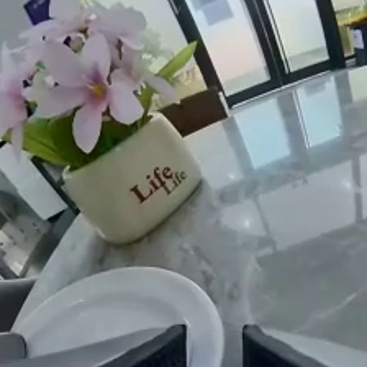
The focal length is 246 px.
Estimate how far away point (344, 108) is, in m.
0.252
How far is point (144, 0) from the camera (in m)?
2.120
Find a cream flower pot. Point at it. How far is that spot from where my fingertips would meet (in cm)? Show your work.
Where the fingertips would meet: at (202, 324), depth ≈ 10.7 cm
Cream flower pot: at (128, 189), depth ≈ 19.1 cm
Forward = object depth - fingertip depth = 19.1 - 10.7 = 8.4 cm
Right of the fingertips ≈ -6.4 cm
Down from the fingertips ≈ -6.8 cm
Distance = √(forward² + right² + down²) = √(8.4² + (-6.4)² + (-6.8)²) = 12.6 cm
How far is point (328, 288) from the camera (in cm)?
11.4
